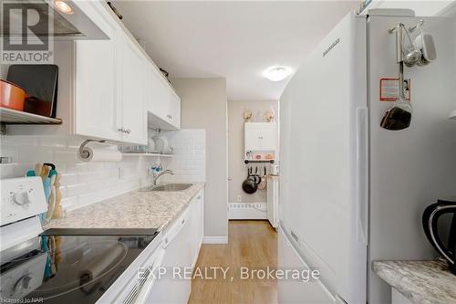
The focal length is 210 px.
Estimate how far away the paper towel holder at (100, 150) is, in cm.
111.3
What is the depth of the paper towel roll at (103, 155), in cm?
118.2
